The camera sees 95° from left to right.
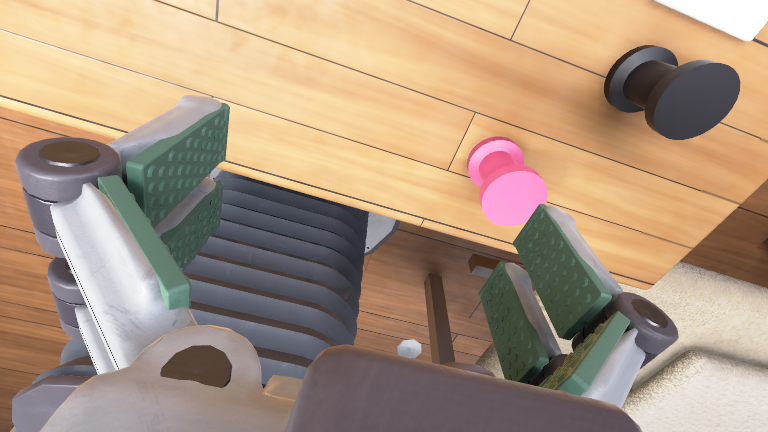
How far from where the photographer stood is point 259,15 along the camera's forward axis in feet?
1.191

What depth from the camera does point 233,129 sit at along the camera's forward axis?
1.418 ft

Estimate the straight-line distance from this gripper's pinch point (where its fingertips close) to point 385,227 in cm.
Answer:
97.0

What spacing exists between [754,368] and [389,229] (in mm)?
886

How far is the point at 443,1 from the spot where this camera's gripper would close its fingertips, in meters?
0.310

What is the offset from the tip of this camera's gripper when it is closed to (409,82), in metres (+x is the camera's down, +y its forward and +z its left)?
(-0.149, 0.261, -0.032)

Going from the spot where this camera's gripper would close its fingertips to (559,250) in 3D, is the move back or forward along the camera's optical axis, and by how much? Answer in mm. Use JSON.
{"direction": "back", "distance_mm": 22}

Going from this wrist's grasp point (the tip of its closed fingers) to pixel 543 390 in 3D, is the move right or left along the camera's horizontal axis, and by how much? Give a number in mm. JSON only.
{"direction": "right", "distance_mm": 18}

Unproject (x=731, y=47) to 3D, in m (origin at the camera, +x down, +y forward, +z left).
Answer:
(-0.176, 0.370, -0.363)

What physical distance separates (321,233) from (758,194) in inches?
65.39

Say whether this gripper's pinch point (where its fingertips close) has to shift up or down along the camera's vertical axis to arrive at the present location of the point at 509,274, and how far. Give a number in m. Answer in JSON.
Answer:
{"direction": "down", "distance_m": 0.024}

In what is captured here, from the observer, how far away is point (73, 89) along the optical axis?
409mm

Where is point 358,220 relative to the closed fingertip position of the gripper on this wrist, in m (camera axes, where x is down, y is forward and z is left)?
(0.009, 0.535, 0.045)

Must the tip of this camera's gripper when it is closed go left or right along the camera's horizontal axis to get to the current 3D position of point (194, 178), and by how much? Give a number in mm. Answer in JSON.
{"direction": "left", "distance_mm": 52}

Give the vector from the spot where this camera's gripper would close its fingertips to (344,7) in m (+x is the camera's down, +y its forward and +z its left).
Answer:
(-0.210, 0.221, 0.036)

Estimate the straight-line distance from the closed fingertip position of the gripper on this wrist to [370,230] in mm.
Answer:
979

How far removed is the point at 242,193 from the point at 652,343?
1.860 ft

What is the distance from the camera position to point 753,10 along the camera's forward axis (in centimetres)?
34.5

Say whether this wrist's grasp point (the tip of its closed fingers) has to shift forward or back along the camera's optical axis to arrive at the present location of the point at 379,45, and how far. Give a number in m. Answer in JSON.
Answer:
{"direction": "forward", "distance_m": 0.240}

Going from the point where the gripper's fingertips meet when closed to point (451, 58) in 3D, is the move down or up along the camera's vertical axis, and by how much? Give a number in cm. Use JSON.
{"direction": "up", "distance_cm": 16.9}
